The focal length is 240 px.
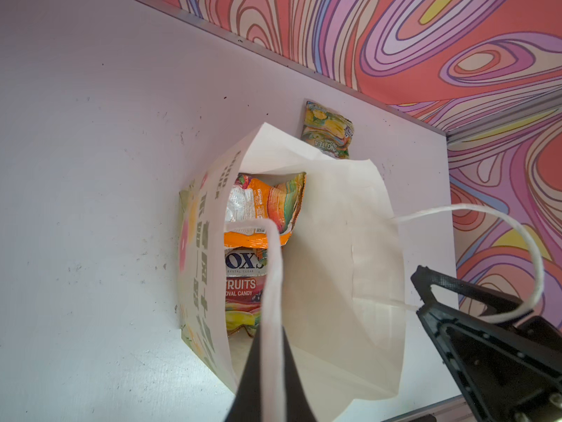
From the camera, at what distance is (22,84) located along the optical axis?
0.296 meters

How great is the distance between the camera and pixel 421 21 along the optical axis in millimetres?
471

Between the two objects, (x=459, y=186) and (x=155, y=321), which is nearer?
(x=155, y=321)

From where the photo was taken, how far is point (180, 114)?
0.395 meters

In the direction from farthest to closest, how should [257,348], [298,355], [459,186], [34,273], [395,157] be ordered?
[459,186] → [395,157] → [34,273] → [298,355] → [257,348]

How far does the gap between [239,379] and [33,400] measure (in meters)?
0.398

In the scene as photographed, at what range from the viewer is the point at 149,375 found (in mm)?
334

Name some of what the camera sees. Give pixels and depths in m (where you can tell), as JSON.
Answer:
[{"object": "yellow-green packet", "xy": [327, 130], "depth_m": 0.504}, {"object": "bag", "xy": [327, 255]}]

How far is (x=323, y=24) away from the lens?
1.549ft

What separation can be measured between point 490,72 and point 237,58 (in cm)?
60.0

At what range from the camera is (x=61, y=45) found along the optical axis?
0.322 m

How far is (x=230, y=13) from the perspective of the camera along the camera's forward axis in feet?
1.460

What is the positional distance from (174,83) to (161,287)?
32.0 centimetres

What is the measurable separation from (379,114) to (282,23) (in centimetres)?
34.1

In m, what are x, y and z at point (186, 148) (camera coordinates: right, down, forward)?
(-0.163, -0.101, 0.393)

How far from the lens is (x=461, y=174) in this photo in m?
0.822

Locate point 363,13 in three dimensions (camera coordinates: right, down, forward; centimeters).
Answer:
(15.5, -35.1, 45.4)

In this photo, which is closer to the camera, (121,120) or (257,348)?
(257,348)
